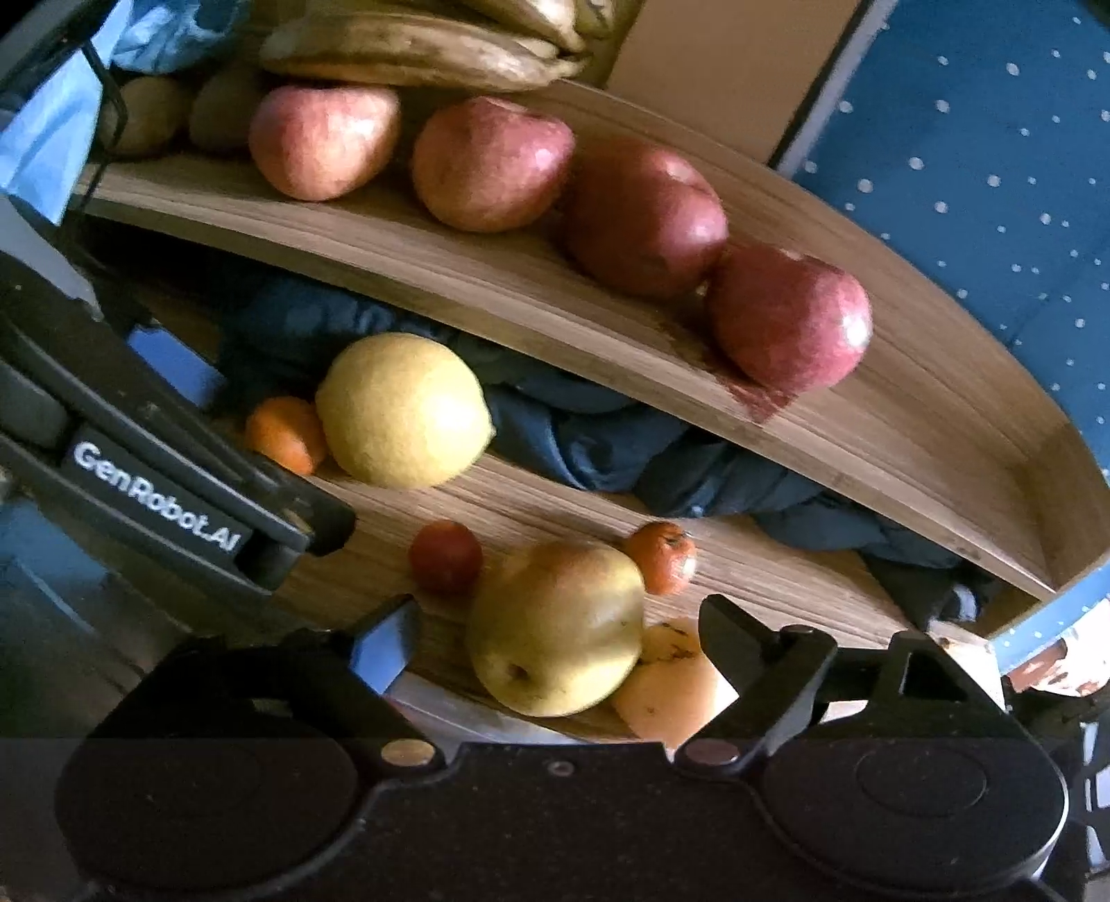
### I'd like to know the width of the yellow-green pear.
2.0 inches

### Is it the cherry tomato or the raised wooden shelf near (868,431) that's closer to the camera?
the cherry tomato

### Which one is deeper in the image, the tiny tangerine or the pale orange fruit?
the tiny tangerine

